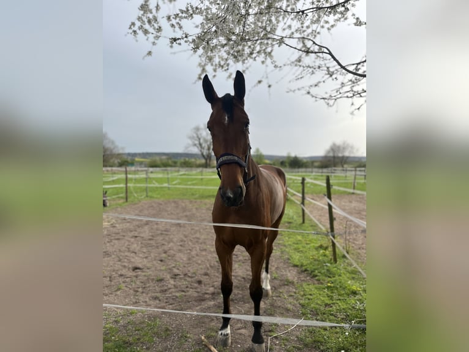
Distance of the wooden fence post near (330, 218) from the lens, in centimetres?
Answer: The wooden fence post near (330, 218) sits about 366.4 cm away.
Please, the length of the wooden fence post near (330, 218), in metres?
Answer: About 1.250 m.
